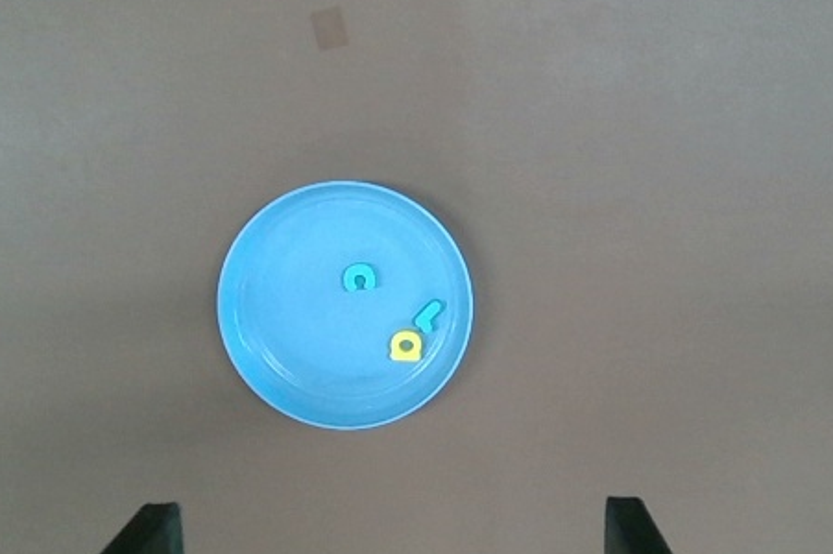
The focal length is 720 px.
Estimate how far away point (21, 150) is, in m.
0.553
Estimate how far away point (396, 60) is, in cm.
55.1
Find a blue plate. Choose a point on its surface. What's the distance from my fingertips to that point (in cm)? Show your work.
Where the fingertips would meet: at (398, 516), depth ~ 16.4 cm
Blue plate: at (346, 301), depth ~ 57.4 cm
Ahead = object depth - fingertip depth = 57.4 - 16.4 = 41.0 cm
Right of the fingertips ~ -6.7 cm
Down from the fingertips ~ -1.8 cm
Straight-line distance = sqrt(ahead**2 + right**2 + down**2) = sqrt(41.0**2 + (-6.7)**2 + (-1.8)**2) = 41.6 cm
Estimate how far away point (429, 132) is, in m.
0.560
